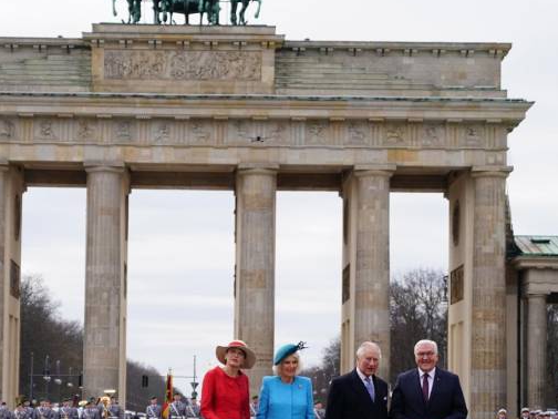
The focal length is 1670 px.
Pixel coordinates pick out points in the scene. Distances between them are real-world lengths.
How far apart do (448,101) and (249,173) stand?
7.93 meters

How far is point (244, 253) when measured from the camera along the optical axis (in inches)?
2513

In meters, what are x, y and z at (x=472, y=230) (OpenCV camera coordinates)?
(7.33, 0.78, 64.24)

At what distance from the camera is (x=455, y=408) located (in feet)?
50.8

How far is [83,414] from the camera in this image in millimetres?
43518

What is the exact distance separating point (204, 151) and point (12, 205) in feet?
27.1

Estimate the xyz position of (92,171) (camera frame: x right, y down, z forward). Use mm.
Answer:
(-7071, -1452, 63262)

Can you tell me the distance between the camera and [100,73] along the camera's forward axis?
208 ft

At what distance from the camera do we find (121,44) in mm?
63484

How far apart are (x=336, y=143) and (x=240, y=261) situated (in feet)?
18.9

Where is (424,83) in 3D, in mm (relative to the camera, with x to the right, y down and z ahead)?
(5508, -4764, 63982)

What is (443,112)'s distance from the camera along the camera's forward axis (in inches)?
2492

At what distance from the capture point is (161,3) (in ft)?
212

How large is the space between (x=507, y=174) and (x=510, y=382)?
8266mm

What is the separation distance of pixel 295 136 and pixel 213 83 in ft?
12.2

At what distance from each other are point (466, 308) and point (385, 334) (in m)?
3.75

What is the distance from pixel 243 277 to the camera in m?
63.9

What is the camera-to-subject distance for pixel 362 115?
208ft
